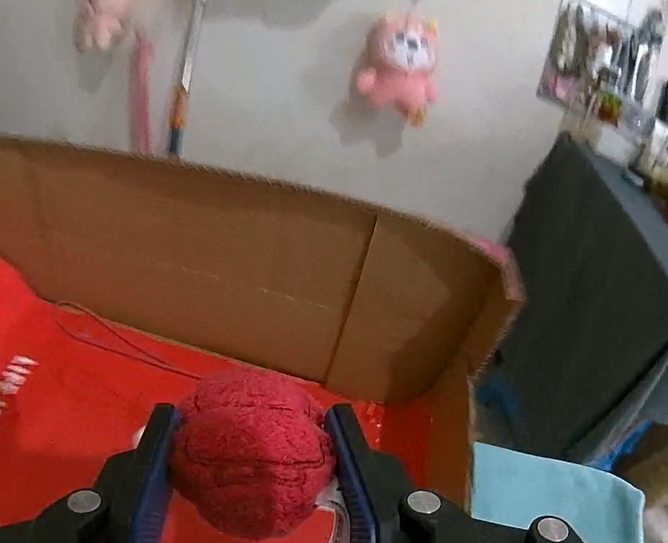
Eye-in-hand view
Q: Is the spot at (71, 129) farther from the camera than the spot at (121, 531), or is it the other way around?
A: The spot at (71, 129).
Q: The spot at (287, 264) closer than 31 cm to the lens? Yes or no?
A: Yes.
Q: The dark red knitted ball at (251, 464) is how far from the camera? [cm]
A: 7.7 cm.
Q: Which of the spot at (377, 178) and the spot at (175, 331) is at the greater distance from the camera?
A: The spot at (377, 178).
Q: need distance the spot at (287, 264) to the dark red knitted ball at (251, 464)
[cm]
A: 16.6 cm.
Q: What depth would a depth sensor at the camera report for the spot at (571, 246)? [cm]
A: 80.4 cm.
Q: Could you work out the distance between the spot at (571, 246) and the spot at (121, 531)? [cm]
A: 91.3 cm.
